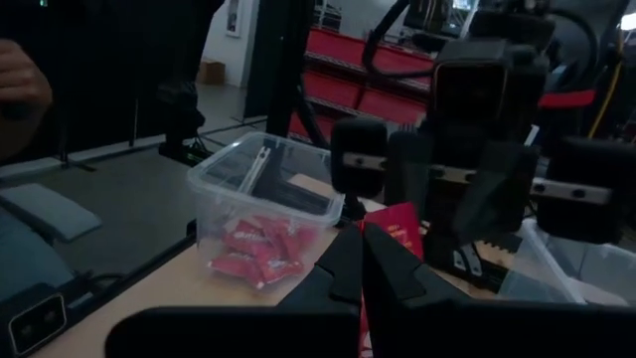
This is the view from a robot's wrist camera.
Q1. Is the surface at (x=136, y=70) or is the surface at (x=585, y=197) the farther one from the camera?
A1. the surface at (x=136, y=70)

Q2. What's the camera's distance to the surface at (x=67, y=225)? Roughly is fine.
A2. about 29 inches

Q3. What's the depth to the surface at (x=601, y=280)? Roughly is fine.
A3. about 20 inches

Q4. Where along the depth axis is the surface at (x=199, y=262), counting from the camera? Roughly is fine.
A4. about 18 inches

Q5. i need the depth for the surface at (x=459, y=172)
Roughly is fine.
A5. about 9 inches

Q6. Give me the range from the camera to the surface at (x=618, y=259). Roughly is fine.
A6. about 20 inches

